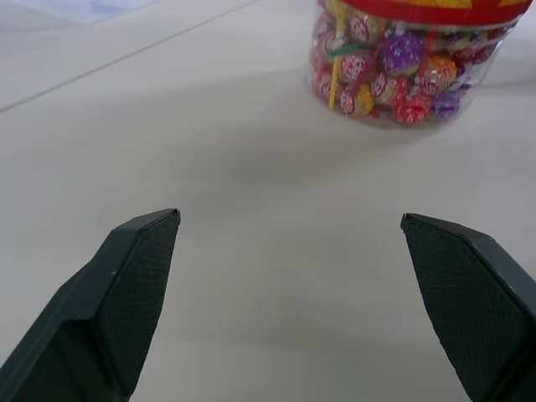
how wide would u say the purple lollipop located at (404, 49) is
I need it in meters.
Around 0.024 meters, I'd say.
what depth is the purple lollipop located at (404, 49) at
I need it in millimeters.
Estimated at 204 millimeters.
